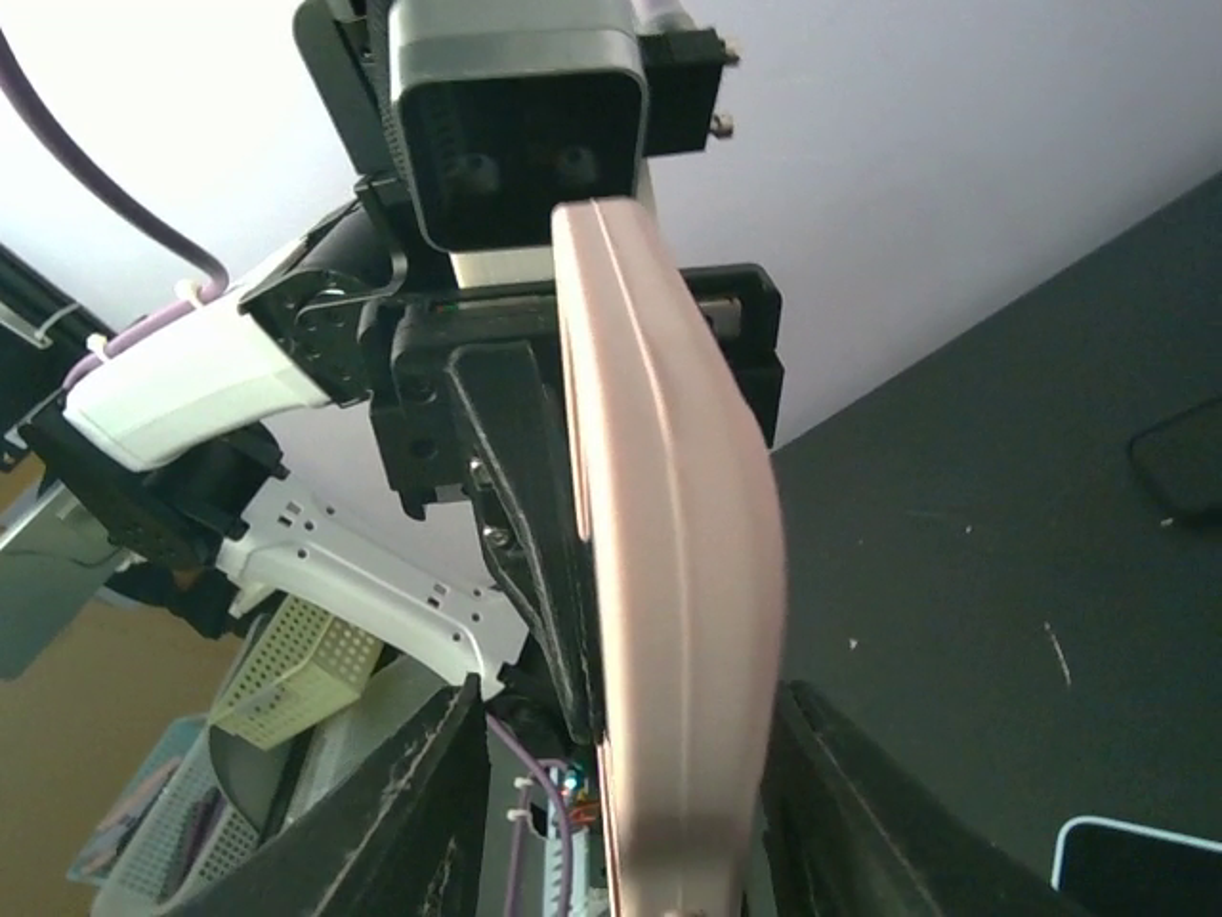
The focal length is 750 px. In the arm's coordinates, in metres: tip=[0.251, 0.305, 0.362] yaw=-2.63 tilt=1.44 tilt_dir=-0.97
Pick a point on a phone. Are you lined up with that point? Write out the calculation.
Phone: at (1117, 868)
Where the gripper would land if lowered vertically: below the picture
Error right in the picture ≈ 0.024 m
Error up in the picture ≈ 0.113 m
Picture right, in the arm's axes = (cos(yaw), sin(yaw)) = (cos(-2.63), sin(-2.63)) = (-0.872, -0.490)
Picture up, in the arm's axes = (-sin(yaw), cos(yaw)) = (0.490, -0.872)
Move = error right * picture right + error up * picture up = 0.024 * (-0.872, -0.490) + 0.113 * (0.490, -0.872) = (0.034, -0.110) m
Target = tip + move = (0.251, 0.305) + (0.034, -0.110) = (0.285, 0.195) m
Length of the move = sqrt(0.034^2 + (-0.110)^2) = 0.115 m
Lined up (within 0.02 m)? 0.115 >= 0.02, so no
